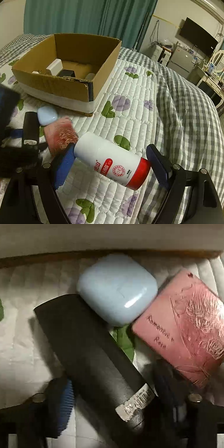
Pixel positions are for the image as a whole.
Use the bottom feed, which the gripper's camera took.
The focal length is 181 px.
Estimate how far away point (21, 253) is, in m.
0.112
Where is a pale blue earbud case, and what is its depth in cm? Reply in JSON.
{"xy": [117, 289], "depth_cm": 11.7}
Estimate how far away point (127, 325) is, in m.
0.122
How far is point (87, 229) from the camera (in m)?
0.096
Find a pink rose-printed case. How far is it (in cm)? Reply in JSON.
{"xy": [187, 322], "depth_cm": 12.2}
